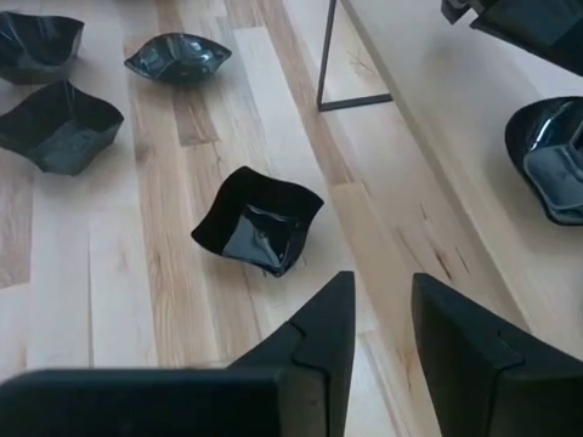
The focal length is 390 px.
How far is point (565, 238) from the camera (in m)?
0.223
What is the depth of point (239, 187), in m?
0.357
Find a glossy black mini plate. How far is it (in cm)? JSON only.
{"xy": [180, 58], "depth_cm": 42.8}
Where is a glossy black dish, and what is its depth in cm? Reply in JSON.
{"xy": [58, 129], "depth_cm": 37.8}
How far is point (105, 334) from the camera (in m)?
0.302
